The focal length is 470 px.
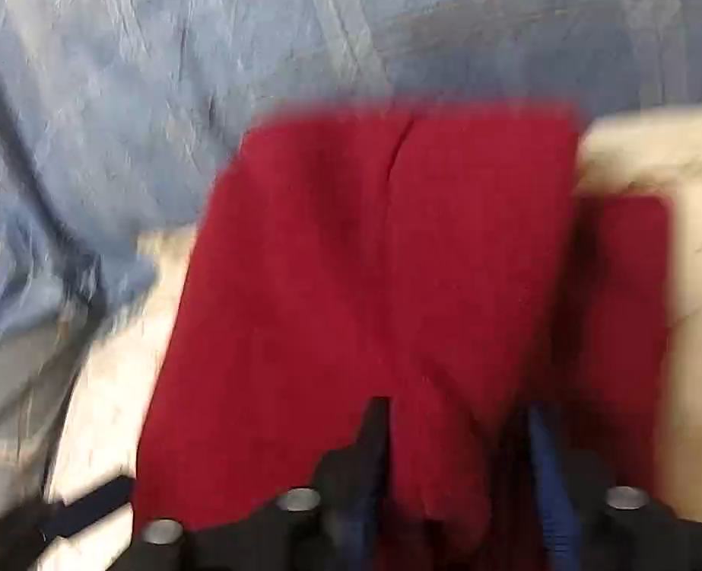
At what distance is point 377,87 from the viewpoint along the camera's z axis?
248 millimetres

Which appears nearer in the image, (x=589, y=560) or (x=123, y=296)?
(x=589, y=560)

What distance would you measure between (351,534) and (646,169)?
20.9cm

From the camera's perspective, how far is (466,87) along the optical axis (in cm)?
23.2

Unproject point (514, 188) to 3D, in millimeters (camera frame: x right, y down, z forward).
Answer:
(51, -31, 141)

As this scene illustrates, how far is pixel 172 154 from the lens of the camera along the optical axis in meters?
0.332

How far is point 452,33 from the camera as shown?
8.42 inches

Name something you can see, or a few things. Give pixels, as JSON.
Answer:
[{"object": "red garment", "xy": [385, 285]}]

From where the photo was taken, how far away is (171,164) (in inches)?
13.32

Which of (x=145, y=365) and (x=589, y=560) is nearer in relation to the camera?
(x=589, y=560)

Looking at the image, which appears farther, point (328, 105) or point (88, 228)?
point (88, 228)

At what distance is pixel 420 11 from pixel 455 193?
0.423ft

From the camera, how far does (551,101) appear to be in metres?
0.222

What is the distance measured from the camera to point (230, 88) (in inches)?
11.13

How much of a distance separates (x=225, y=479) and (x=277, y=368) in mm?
45

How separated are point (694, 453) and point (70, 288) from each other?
0.573 metres

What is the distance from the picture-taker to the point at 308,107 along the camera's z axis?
0.270m

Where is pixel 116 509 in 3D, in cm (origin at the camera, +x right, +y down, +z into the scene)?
(-12.0, 10.5, 18.9)
